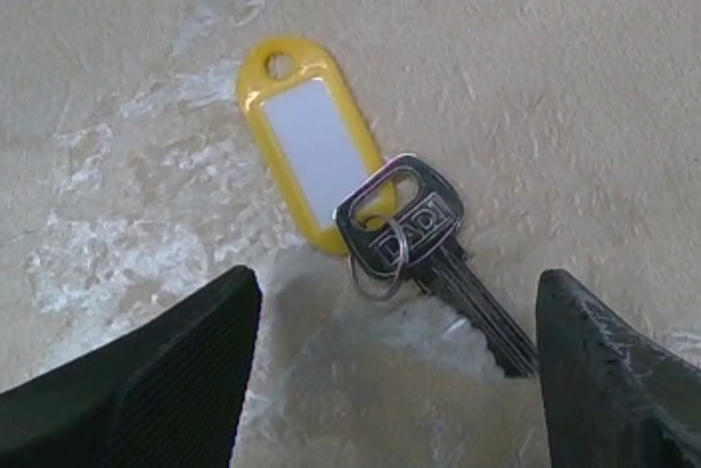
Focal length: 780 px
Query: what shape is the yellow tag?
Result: it's a long, flat rectangle with rounded ends.
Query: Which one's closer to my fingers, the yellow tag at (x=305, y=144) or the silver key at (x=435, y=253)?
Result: The silver key.
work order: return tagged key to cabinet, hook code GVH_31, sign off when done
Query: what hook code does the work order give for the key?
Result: GVH_31
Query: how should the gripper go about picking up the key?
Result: close the fingers gently on the sides of its wide head and lift slowly so the tag comes along.
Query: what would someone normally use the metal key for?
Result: opening a lock
